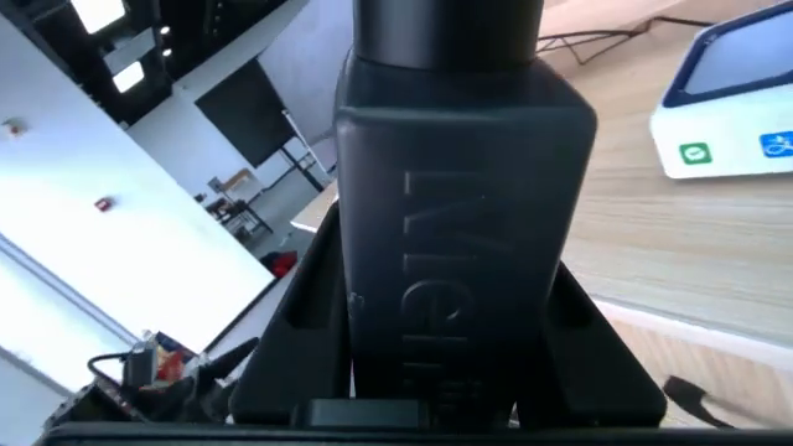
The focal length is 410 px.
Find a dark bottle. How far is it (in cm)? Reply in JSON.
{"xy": [466, 125], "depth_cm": 5.4}
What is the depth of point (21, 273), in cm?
266.3
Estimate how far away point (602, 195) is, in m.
0.362
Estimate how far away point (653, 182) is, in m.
0.331
